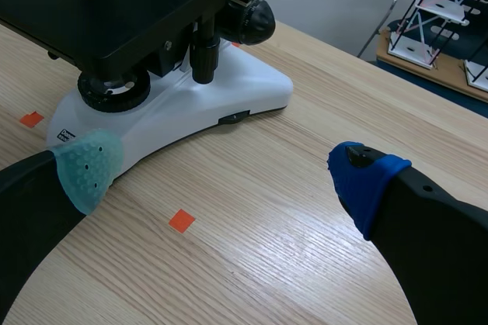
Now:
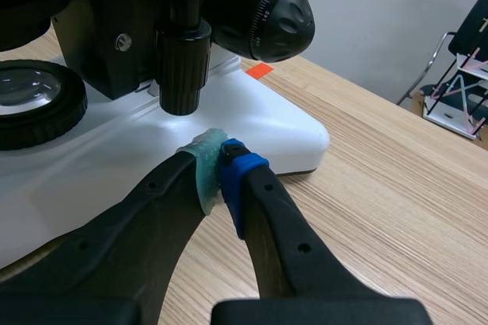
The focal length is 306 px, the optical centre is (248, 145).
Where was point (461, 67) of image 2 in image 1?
[419, 5]
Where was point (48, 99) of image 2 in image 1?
[131, 85]
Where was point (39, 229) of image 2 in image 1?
[136, 153]
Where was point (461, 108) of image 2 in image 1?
[421, 42]
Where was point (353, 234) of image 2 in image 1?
[311, 144]
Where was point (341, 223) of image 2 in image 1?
[303, 138]
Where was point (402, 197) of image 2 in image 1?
[344, 119]
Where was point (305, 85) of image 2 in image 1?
[278, 44]
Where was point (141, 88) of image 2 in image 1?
[175, 67]
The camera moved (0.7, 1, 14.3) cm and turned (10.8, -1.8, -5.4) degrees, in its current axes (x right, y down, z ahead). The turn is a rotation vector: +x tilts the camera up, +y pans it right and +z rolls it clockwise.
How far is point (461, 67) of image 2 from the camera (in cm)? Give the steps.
Same point in image 1: (419, 5)
Lens distortion: small
With the camera's turn undone = (419, 5) rotated by (-10.8, 1.8, 5.4) degrees = (430, 84)
Parallax in x = 430 − 461 = -31 px
Pixels from centre = 430 − 248 = 182 px
Depth = (focal length × move right − pixels from centre × move ahead) ÷ parallax = (306 × 0.7 − 182 × 14.3) ÷ (-31) = (214.2 − 2602.6) ÷ (-31) = -2388.4 ÷ (-31) = 77.0 cm
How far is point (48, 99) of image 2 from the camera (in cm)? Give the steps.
Same point in image 1: (131, 85)
Lens distortion: small
With the camera's turn undone = (131, 85) rotated by (-10.8, 1.8, 5.4) degrees = (148, 134)
Parallax in x = 148 − 48 = 100 px
Pixels from centre = 148 − 248 = -100 px
Depth = (focal length × move right − pixels from centre × move ahead) ÷ parallax = (306 × 0.7 − (-100) × 14.3) ÷ 100 = (214.2 − (-1430)) ÷ 100 = 1644.2 ÷ 100 = 16.4 cm
